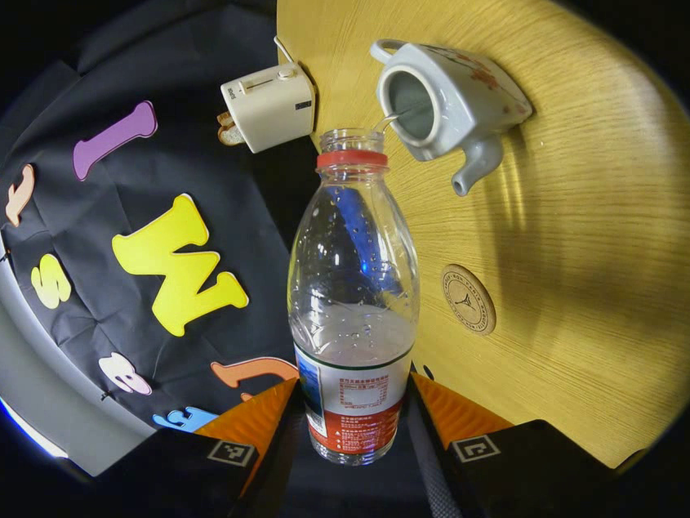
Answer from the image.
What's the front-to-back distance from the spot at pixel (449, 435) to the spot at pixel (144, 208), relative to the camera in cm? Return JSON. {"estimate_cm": 46.9}
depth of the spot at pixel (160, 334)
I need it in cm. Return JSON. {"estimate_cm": 61.1}
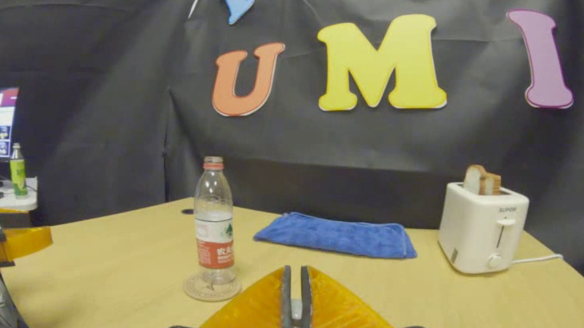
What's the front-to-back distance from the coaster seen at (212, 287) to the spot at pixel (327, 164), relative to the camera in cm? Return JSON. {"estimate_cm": 43.0}
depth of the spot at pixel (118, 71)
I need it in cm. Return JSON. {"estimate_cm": 97.2}
